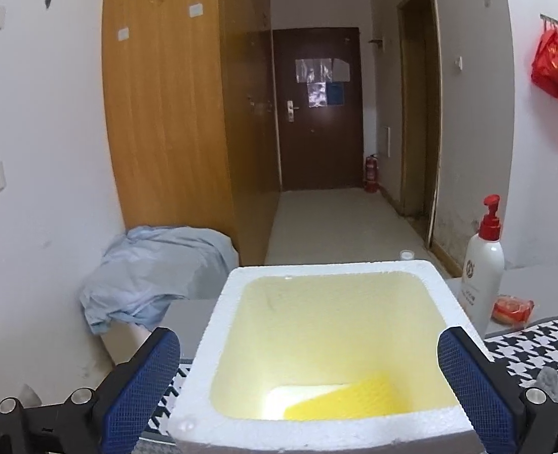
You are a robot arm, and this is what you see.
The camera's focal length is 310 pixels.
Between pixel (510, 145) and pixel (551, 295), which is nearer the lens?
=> pixel (551, 295)
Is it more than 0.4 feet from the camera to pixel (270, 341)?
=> yep
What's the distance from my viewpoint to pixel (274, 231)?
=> approximately 9.0 feet
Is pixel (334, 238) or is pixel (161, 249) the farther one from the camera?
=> pixel (334, 238)
